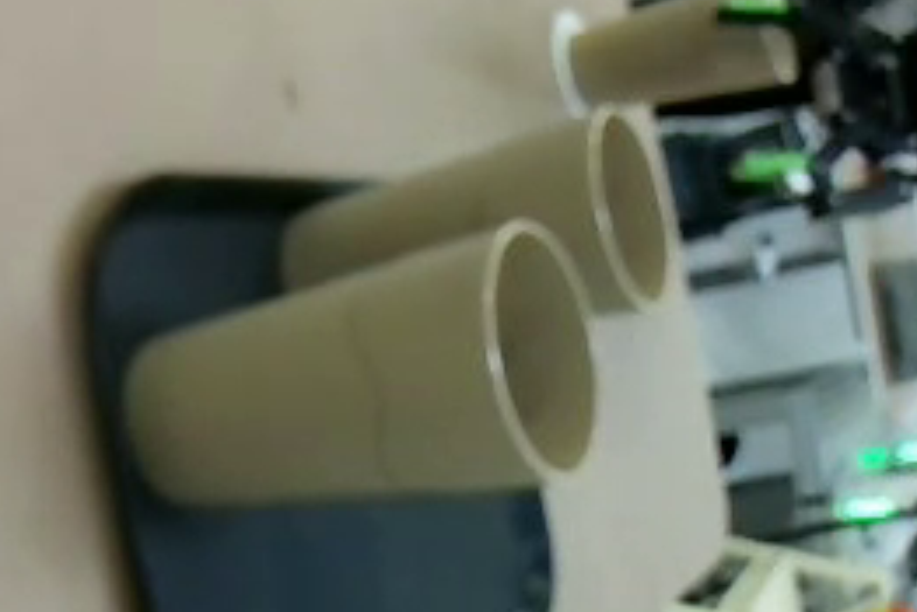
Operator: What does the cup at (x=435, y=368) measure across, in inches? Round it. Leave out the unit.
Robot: 3
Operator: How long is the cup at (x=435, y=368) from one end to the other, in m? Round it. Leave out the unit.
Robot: 0.17
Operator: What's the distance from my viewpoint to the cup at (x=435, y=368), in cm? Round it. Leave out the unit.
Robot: 39
